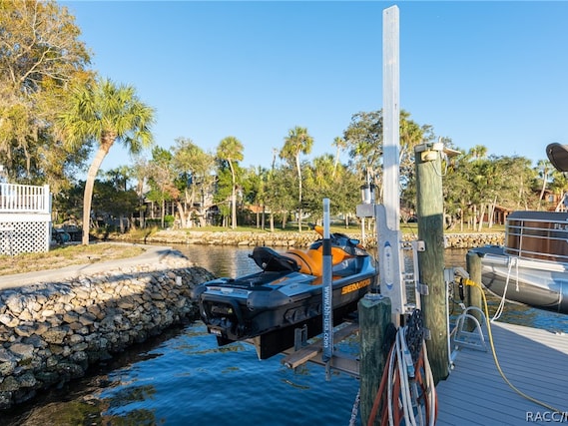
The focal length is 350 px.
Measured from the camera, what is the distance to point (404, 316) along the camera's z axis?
378 cm

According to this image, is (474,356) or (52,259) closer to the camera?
(474,356)

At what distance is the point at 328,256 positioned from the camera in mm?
4185

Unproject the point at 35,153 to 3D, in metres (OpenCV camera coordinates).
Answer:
(-13.51, -3.25, 18.93)

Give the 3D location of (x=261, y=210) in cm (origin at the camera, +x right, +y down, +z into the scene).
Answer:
(-336, -44, 5098)

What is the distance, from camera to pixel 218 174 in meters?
44.0

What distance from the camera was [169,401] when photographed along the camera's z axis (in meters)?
5.95

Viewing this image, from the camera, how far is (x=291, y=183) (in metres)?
37.7

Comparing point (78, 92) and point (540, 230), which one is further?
point (78, 92)

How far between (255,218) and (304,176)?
542 inches

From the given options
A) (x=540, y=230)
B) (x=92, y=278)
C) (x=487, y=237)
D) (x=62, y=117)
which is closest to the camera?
(x=540, y=230)

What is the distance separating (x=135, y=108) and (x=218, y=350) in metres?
12.9

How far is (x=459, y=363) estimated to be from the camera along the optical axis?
4400mm

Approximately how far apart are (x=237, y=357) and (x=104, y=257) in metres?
7.89

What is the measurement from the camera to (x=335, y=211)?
113 ft

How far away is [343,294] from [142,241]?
106ft

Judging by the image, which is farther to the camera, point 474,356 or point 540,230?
point 540,230

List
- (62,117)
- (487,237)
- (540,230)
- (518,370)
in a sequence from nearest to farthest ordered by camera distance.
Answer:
(518,370) < (540,230) < (62,117) < (487,237)

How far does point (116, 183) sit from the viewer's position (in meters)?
44.7

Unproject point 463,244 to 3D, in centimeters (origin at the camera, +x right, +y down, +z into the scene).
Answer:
(1610, 286, 3104)

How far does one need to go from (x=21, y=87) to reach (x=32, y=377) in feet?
63.5

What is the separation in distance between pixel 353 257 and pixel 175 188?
127 ft

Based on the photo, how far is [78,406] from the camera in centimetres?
584
